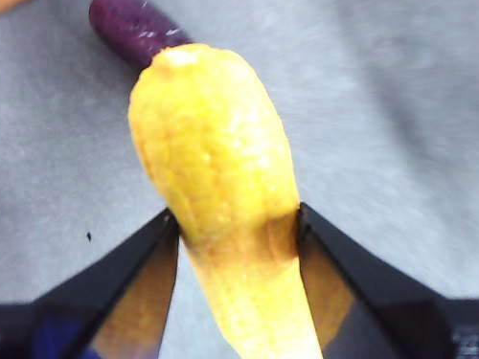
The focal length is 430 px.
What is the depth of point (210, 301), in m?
0.146
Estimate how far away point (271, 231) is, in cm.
13.1
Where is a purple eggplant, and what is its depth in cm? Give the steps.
Location: (133, 28)
Edges: (116, 51), (154, 6)
Span in the image = sqrt((154 - 116)**2 + (51 - 6)**2) = 59 px
Actual span ~ 3.8 cm
Depth = focal length * actual span / span in the image = 430 * 3.8 / 59 = 27.7 cm
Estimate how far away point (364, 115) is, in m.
0.354
